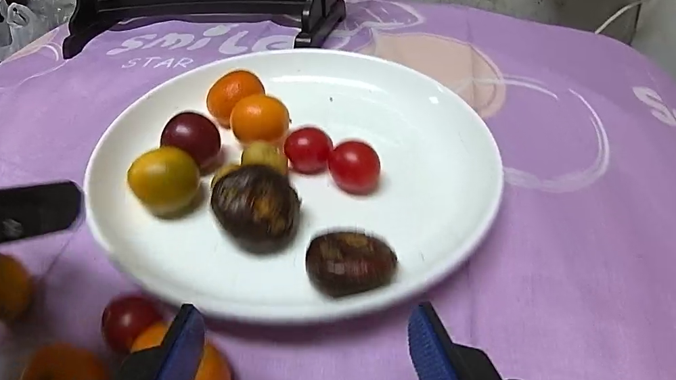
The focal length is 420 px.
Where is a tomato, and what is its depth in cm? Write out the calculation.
Pixel: (354, 162)
Endpoints: (354, 140), (354, 193)
Apparent span = 193 - 140 = 53 px
Real span: about 3.0 cm
Depth = focal length * real span / apparent span = 420 * 3.0 / 53 = 23.8 cm
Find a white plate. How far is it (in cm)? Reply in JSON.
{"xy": [436, 199], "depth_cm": 23.7}
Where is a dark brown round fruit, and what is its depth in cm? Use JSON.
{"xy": [188, 131], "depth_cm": 24.5}
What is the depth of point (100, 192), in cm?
22.4
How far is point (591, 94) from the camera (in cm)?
31.1
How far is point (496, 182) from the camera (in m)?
0.211
